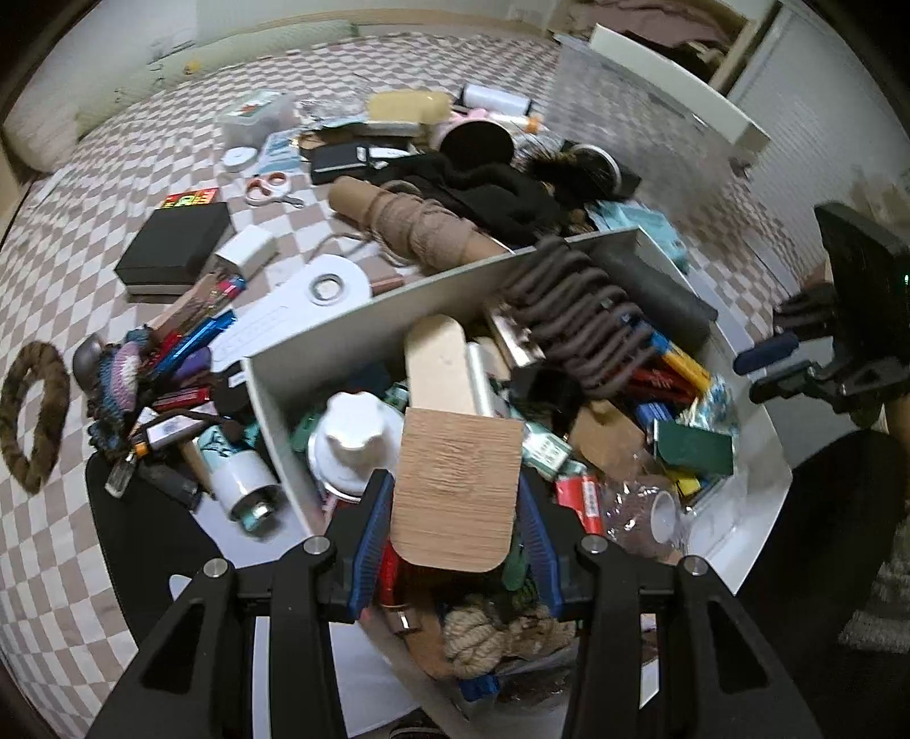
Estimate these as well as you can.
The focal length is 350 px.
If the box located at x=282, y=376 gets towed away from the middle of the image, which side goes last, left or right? right
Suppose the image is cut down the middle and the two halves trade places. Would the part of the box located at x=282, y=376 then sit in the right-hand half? yes
